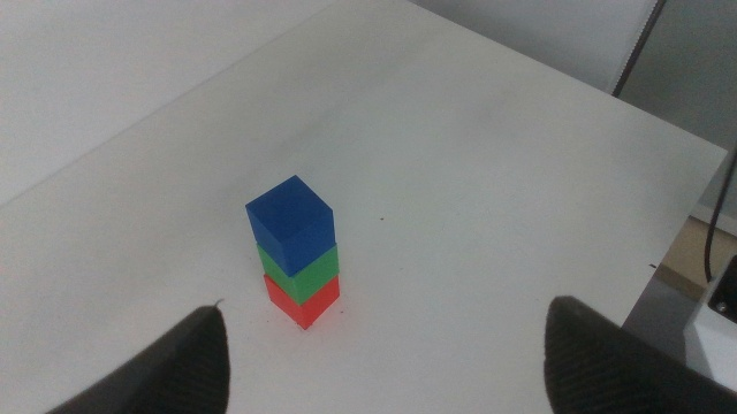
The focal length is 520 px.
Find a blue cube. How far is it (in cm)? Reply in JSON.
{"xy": [290, 216], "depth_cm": 41.6}
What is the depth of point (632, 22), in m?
0.73
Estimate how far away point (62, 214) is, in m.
0.60
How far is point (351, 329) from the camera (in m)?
0.51
